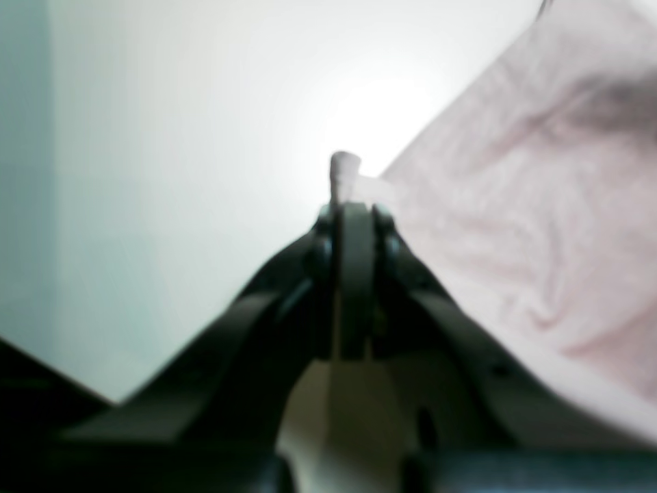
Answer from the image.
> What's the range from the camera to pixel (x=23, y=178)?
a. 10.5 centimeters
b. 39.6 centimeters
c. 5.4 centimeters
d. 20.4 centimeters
d
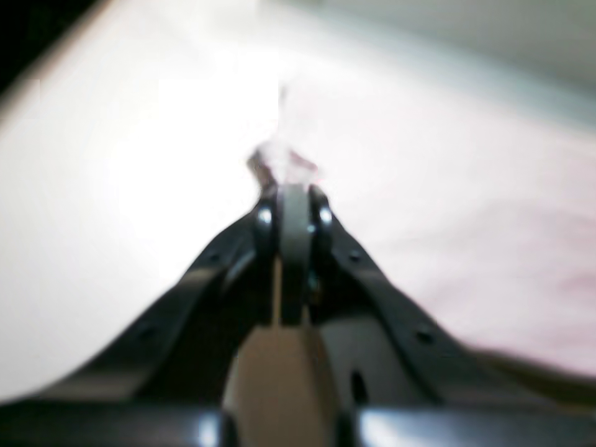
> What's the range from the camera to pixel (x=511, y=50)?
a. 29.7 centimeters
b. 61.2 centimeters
b
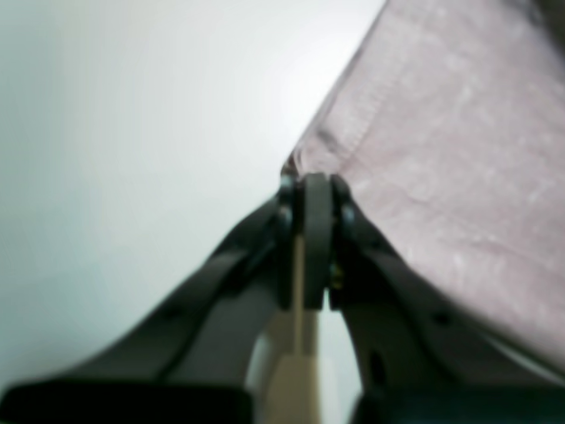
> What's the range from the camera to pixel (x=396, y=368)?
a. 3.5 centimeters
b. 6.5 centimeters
b
